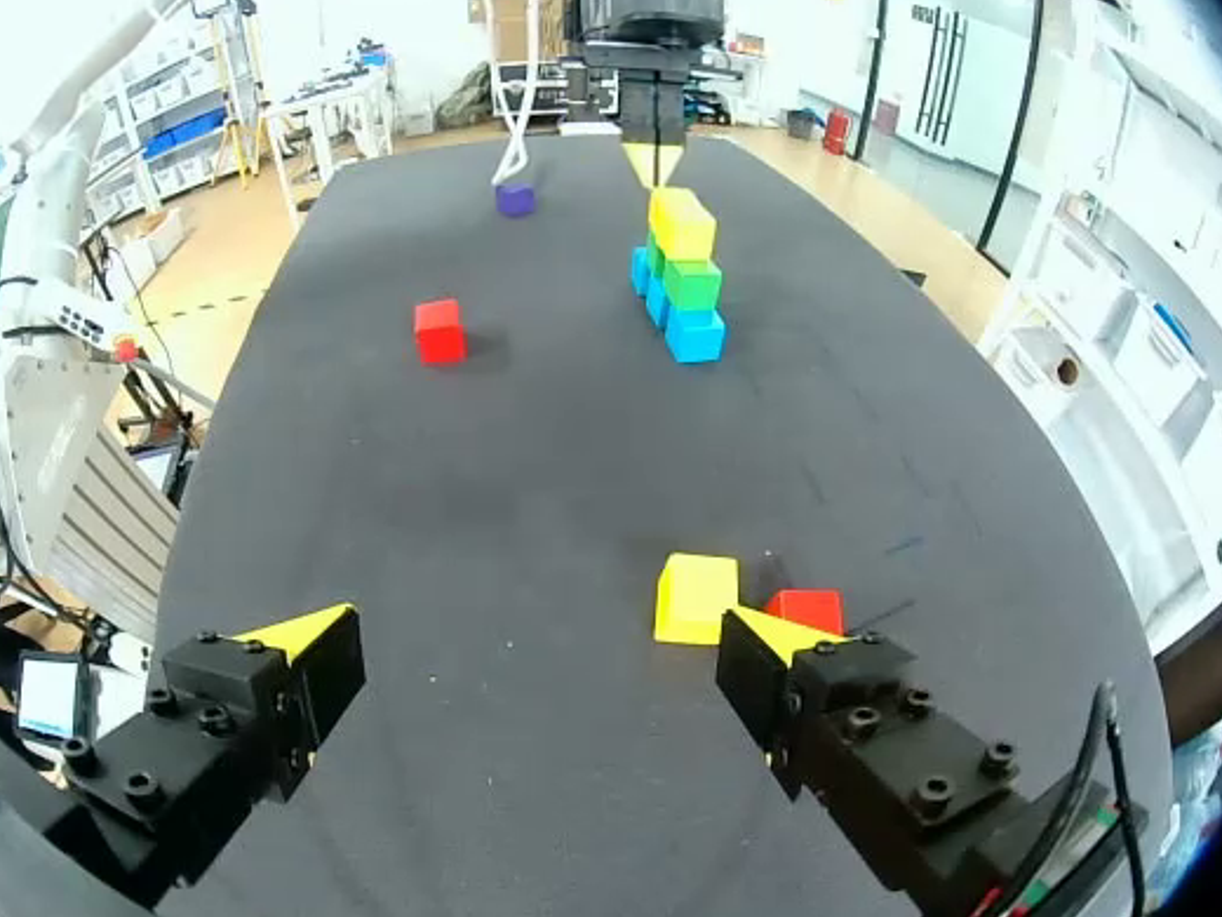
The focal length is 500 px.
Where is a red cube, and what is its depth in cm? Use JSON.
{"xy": [435, 320], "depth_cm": 31.4}
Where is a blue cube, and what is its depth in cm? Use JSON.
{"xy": [696, 332], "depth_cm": 31.4}
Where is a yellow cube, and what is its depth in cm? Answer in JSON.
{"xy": [696, 586], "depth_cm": 19.3}
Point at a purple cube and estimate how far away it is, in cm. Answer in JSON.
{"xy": [513, 198], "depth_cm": 47.5}
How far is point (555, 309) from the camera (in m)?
0.37
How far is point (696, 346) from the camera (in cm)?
32.2
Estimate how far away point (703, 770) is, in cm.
16.7
